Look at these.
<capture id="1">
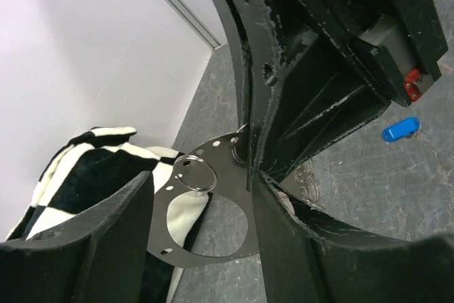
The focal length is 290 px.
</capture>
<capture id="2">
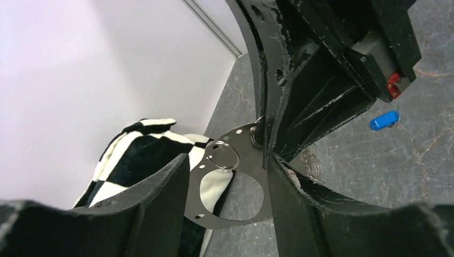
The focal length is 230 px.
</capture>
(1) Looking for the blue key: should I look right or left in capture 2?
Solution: right
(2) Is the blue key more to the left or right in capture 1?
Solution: right
